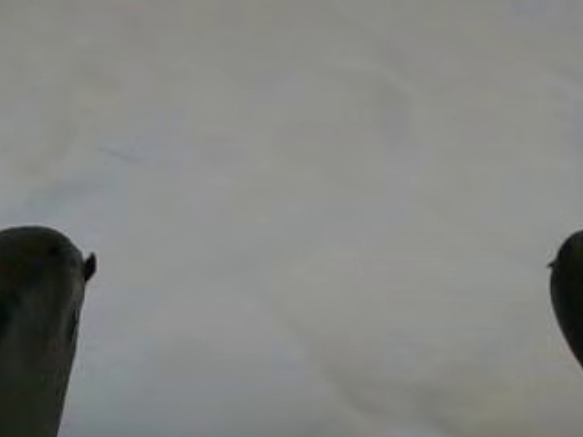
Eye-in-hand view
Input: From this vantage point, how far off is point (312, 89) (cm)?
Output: Point (312, 89) sits about 49 cm away.
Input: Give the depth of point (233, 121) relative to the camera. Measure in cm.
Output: That's 46 cm.
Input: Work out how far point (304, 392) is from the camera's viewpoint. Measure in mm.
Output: Its depth is about 313 mm.
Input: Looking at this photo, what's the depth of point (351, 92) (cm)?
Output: About 49 cm.
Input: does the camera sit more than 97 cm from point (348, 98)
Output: Nope
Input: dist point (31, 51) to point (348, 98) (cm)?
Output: Around 27 cm.
